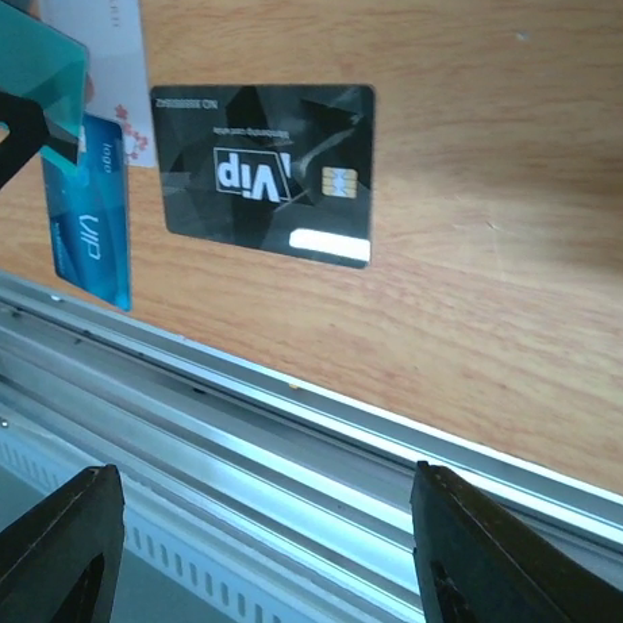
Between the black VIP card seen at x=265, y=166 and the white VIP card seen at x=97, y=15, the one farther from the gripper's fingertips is the white VIP card.
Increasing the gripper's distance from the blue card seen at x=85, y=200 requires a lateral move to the right.
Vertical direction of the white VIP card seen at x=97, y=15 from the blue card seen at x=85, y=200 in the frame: up
